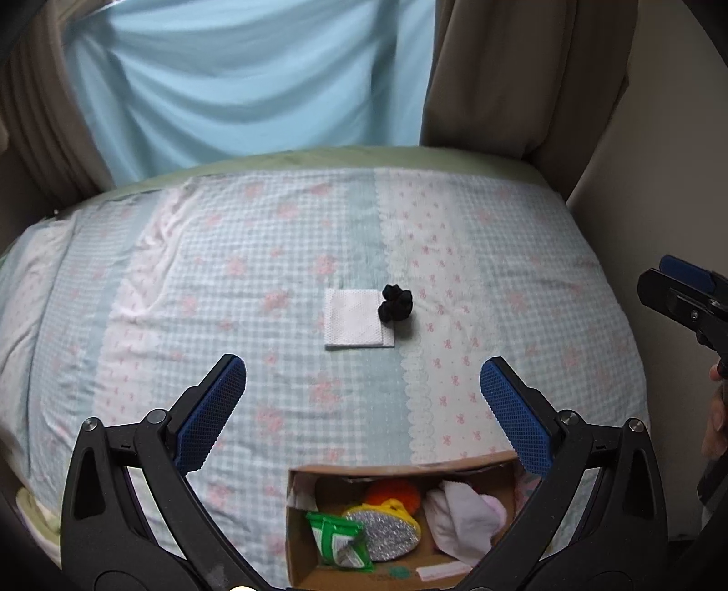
what depth is the surface at column 274, row 291 at
452 mm
Out of the surface at column 135, row 216 and the surface at column 521, row 398, which is closer in?
the surface at column 521, row 398
The surface at column 593, row 183 or the surface at column 202, row 333: which one is nearer the camera?
the surface at column 202, row 333
Distance of the surface at column 373, row 393 from the lens?
375 mm
What's the 3D distance the surface at column 521, row 398 to the surface at column 135, row 216?
829 mm
